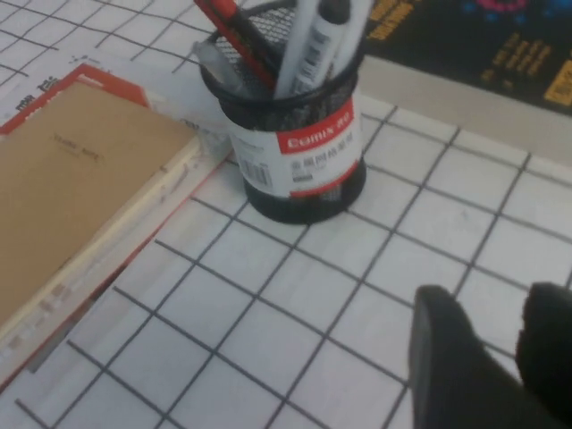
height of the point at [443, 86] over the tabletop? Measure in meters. Around 0.027 m.
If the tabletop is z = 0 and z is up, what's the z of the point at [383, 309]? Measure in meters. Around 0.000 m.
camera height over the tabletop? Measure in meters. Around 0.273 m.
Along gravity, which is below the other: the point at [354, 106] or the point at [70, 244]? The point at [70, 244].
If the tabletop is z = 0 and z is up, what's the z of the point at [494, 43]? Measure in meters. Around 0.034 m.
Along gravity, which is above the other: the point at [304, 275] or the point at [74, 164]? The point at [74, 164].
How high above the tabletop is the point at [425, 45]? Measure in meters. Around 0.033 m.
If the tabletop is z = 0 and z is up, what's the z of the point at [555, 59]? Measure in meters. Around 0.034 m.
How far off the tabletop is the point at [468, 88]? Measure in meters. Around 0.030 m.
